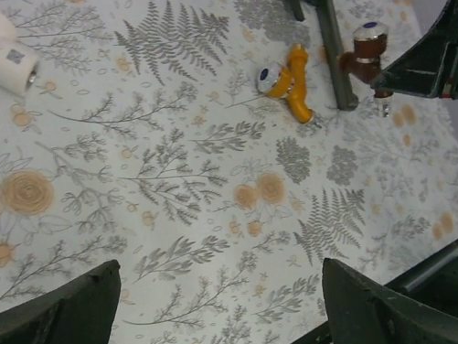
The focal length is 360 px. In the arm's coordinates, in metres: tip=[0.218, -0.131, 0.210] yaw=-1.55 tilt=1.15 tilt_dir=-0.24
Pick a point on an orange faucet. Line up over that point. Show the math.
Orange faucet: at (279, 81)
Where the gripper would land: (110, 284)
Error right in the picture ≈ 0.174 m
Error up in the picture ≈ 0.238 m
Picture right, in the arm's axes = (cos(yaw), sin(yaw)) = (cos(-1.55), sin(-1.55)) = (0.021, -1.000)
Picture up, in the arm's axes = (-sin(yaw), cos(yaw)) = (1.000, 0.021)
Move = error right × picture right + error up × picture up = 0.174 × (0.021, -1.000) + 0.238 × (1.000, 0.021) = (0.242, -0.169) m
Target = tip + move = (0.218, -0.131) + (0.242, -0.169) = (0.460, -0.300) m
Length of the move = √(0.242² + (-0.169)²) = 0.295 m
Lined up to begin with (within 0.02 m)? 0.295 ≥ 0.02, so no
